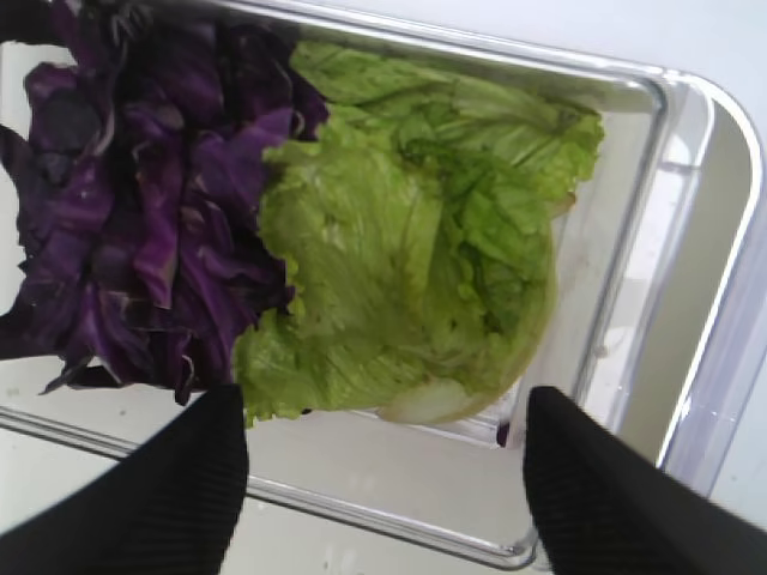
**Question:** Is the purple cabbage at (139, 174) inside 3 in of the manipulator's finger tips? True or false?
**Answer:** False

